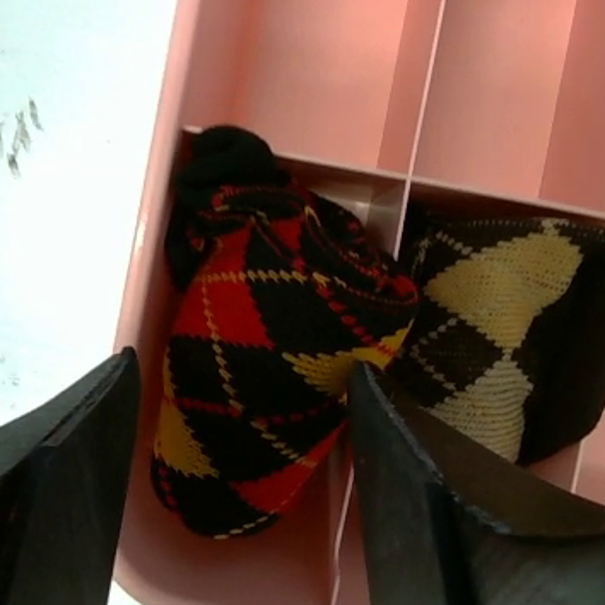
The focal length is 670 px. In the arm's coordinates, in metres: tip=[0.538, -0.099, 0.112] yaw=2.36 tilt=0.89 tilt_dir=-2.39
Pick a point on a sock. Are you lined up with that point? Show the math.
Sock: at (291, 298)
Going straight down, the gripper lands at: (244, 372)
Error right in the image: about 0.010 m
Error up in the image: about 0.017 m
Image right, in the arm's axes = (cos(yaw), sin(yaw)) = (cos(2.36), sin(2.36)) = (-0.710, 0.704)
Image up, in the arm's axes = (-sin(yaw), cos(yaw)) = (-0.704, -0.710)
Move = error right * image right + error up * image up = 0.010 * (-0.710, 0.704) + 0.017 * (-0.704, -0.710) = (-0.019, -0.005) m
Target = tip + move = (0.538, -0.099) + (-0.019, -0.005) = (0.519, -0.104) m
Distance to move = sqrt((-0.019)^2 + (-0.005)^2) = 0.01965 m
Lined up (within 0.02 m)? 0.01965 < 0.02, so yes
